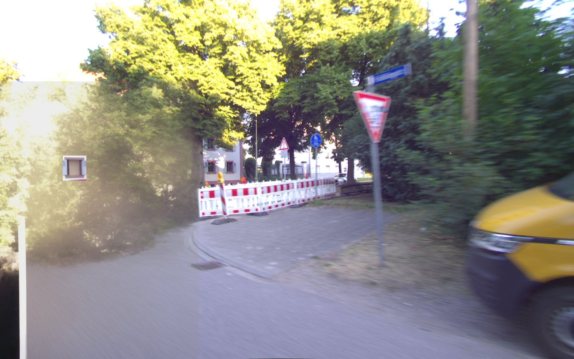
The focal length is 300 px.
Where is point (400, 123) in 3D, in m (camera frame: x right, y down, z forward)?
(4.44, -2.01, 11.20)

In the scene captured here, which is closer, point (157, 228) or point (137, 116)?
point (157, 228)

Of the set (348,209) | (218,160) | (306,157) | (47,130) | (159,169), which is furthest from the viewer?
(306,157)

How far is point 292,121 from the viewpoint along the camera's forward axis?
111 ft

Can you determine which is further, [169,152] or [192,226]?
[169,152]

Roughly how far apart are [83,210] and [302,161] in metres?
45.8

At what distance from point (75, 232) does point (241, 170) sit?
3462 centimetres

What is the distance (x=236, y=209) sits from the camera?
12.4 metres

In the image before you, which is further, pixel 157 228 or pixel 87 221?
pixel 87 221

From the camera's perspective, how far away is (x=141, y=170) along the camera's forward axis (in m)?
34.8

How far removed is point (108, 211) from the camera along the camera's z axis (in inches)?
535

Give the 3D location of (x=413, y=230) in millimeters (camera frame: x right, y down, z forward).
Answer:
(2962, 1134, 6740)

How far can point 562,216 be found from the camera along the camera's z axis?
2.30 m

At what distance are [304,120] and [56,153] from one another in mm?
23340

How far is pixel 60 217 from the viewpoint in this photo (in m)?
12.0

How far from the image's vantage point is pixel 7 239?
7868 mm

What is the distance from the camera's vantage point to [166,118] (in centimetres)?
2223

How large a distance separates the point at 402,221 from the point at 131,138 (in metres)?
30.7

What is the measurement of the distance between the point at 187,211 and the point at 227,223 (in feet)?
15.3

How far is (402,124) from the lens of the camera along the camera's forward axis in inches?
423

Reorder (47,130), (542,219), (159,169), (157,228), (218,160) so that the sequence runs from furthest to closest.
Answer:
1. (218,160)
2. (159,169)
3. (47,130)
4. (157,228)
5. (542,219)

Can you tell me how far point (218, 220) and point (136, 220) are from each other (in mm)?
3569

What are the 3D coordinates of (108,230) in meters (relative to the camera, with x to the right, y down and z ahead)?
(-5.21, 1.52, 8.94)
